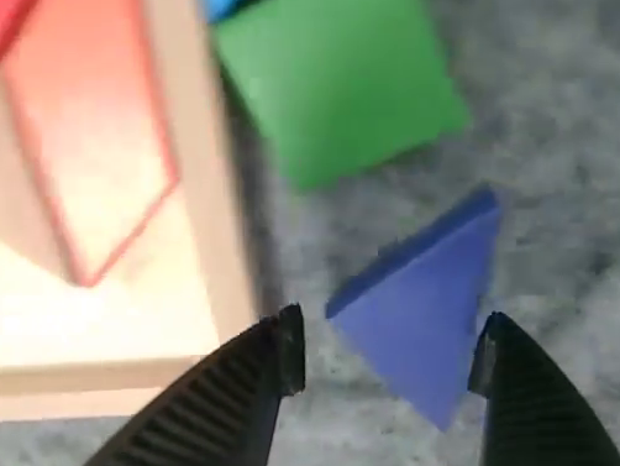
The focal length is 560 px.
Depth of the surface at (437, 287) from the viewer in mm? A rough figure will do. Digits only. 125
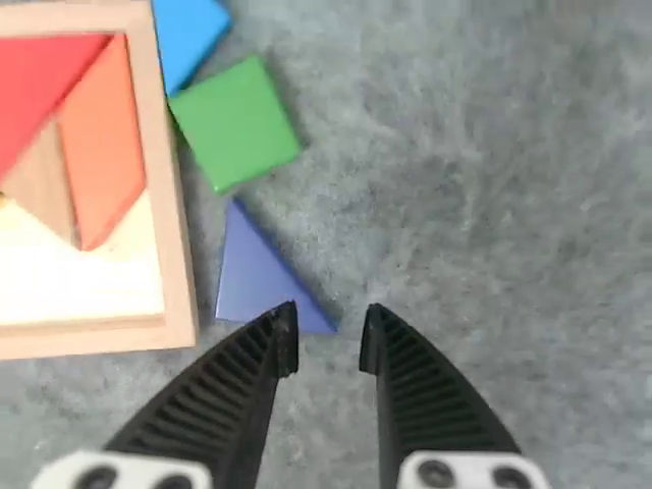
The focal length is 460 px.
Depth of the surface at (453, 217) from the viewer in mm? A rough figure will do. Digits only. 179
